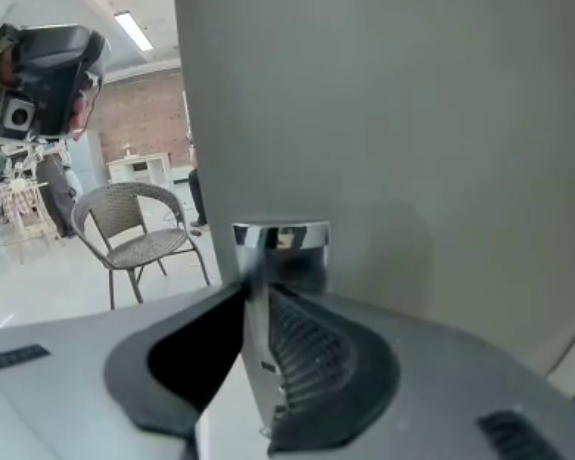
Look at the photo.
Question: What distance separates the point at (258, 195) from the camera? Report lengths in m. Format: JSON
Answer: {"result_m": 0.101}

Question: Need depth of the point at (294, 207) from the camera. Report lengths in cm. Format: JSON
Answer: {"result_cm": 10.1}

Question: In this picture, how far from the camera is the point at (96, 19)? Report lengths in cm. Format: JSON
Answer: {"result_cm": 147.3}

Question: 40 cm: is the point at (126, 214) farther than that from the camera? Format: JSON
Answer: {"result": true}

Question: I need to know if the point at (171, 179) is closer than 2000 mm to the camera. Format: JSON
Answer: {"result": false}

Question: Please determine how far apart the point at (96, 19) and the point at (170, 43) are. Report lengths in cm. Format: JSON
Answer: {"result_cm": 167.8}

